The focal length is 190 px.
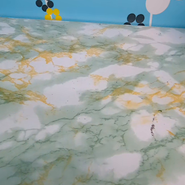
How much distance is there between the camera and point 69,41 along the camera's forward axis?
1.132ft

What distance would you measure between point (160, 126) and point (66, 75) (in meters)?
0.145

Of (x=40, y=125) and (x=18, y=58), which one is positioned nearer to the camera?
(x=40, y=125)

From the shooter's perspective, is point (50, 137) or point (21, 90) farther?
point (21, 90)

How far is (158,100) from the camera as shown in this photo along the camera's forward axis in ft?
0.870

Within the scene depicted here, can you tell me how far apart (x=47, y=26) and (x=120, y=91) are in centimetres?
21.1

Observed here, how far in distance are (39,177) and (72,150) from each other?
0.041m

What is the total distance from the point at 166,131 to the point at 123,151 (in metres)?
0.063

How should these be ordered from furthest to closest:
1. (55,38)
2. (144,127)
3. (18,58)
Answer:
(55,38) > (18,58) > (144,127)

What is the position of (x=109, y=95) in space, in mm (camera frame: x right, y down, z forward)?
(24, 4, 262)

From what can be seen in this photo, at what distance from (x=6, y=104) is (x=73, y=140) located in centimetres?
9.5

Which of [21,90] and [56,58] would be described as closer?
[21,90]

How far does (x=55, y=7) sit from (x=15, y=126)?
28.9 cm

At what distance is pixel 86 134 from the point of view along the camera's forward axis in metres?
0.215

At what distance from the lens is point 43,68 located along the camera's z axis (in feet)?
0.935

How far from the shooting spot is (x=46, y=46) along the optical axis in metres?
0.325

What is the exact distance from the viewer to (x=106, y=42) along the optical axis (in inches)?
14.07

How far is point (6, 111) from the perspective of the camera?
0.727 ft

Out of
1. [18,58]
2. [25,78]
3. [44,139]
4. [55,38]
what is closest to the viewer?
[44,139]

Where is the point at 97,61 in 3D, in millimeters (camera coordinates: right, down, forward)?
(7, -50, 313)

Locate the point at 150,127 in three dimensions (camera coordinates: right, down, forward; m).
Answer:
(0.071, 0.040, 0.232)

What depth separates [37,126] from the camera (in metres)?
0.214

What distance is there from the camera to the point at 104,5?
0.412m
